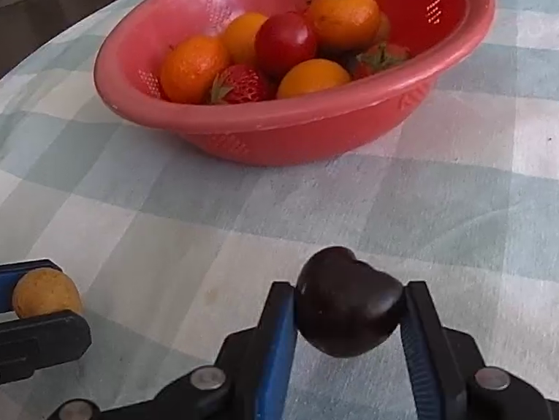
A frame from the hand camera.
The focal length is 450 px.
Moving from the lemon at <46, 293> to the dark purple plum at <349, 311>, does the horizontal pixel coordinate increase?
=> yes
To centre the lemon at <46, 293> in the next shot, should the wrist yaw left or right?
=> left
